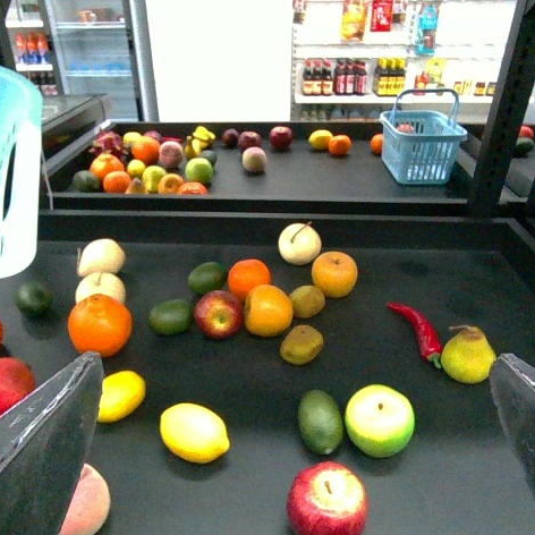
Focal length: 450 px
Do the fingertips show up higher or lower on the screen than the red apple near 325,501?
higher
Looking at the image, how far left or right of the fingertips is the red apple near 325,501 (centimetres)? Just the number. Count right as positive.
+6
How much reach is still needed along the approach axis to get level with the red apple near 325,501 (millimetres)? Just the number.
198
